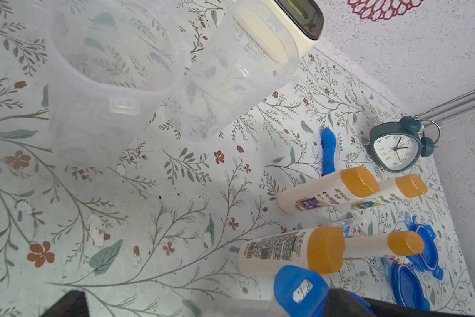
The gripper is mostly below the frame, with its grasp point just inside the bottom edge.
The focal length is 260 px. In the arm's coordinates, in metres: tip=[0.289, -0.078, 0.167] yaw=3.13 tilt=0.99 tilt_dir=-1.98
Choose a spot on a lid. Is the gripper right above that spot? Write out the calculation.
Lid: at (360, 181)
Spot straight below the gripper: (117, 288)
Gap right in the image ~ 0.219 m
Gap up in the image ~ 0.097 m
Image right, in the arm's axes = (cos(yaw), sin(yaw)) = (cos(3.13), sin(3.13)) = (-1.000, 0.012)
Image up, in the arm's axes = (-sin(yaw), cos(yaw)) = (-0.012, -1.000)
Move = gap right * image right + gap up * image up = 0.219 * (-1.000, 0.012) + 0.097 * (-0.012, -1.000) = (-0.220, -0.094) m
Goal = tip + move = (0.289, -0.078) + (-0.220, -0.094) = (0.069, -0.172) m
Distance to move = sqrt((-0.220)**2 + (-0.094)**2) = 0.239 m
Lined up (within 0.02 m)? 0.239 >= 0.02, so no
